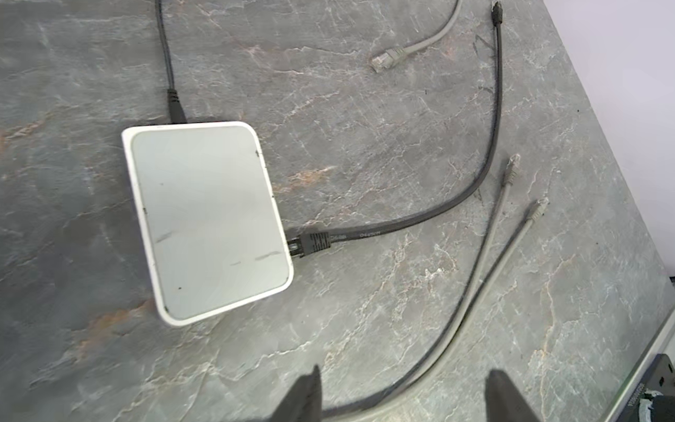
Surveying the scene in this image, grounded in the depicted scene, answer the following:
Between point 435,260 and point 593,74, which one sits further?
point 593,74

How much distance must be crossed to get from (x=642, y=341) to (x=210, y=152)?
526 millimetres

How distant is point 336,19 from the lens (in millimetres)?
327

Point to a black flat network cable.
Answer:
(429, 216)

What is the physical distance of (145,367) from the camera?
0.20m

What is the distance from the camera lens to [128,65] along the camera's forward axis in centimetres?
24.2

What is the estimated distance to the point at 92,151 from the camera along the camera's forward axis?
222mm

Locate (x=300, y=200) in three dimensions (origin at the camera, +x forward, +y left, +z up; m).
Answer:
(0.264, 0.024, 0.008)

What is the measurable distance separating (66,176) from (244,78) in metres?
0.12

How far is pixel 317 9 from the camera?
320 mm

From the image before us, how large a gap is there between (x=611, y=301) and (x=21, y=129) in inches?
21.75

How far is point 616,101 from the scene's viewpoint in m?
0.55

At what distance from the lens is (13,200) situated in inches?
7.99

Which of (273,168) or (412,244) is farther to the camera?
(412,244)

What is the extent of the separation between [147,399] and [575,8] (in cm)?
78.0

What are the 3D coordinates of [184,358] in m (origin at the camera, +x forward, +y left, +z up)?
(0.211, 0.079, -0.074)

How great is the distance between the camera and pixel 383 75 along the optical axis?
1.094 feet

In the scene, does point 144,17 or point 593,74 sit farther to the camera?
point 593,74
